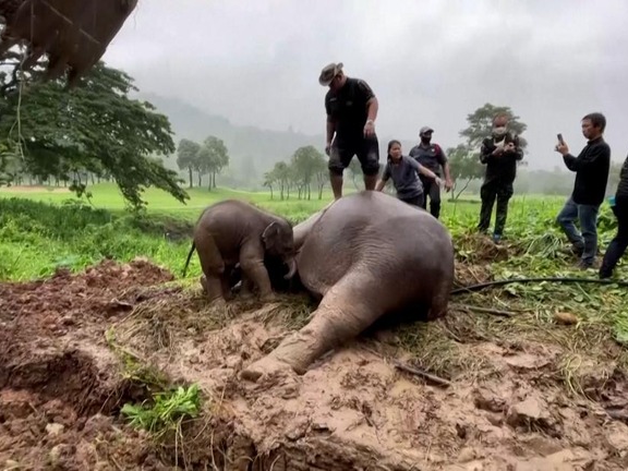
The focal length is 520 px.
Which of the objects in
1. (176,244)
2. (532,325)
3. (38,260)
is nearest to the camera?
(532,325)

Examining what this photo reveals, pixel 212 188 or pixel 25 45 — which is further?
pixel 212 188

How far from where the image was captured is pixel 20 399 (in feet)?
11.3

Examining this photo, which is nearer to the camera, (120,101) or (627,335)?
(627,335)

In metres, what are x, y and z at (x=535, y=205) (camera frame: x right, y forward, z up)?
(3.76, 8.91, 0.51)

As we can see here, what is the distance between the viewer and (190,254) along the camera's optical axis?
16.8 ft

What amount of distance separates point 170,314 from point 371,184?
7.71 ft

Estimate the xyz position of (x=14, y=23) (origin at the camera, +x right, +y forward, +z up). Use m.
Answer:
(-1.52, 2.65, 1.08)

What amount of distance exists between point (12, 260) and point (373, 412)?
795cm

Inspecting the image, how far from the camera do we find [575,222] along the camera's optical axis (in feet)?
21.3

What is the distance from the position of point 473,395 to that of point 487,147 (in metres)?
4.00

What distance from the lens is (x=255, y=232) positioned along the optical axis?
171 inches

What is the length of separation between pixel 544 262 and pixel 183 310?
3.52m

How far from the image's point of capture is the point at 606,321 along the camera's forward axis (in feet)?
12.2

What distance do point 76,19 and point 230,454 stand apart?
7.90 ft

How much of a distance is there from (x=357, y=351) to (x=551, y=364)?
45.8 inches

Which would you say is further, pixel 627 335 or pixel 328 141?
pixel 328 141

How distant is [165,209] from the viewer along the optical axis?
20951 mm

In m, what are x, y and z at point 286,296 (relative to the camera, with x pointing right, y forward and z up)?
(-0.23, 4.24, -0.49)

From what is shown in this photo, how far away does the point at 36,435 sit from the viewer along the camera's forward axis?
3045mm

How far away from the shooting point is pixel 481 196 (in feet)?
20.7

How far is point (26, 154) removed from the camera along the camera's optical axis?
14978 millimetres

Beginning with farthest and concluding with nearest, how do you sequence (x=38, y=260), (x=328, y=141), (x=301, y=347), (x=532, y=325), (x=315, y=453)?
(x=38, y=260), (x=328, y=141), (x=532, y=325), (x=301, y=347), (x=315, y=453)
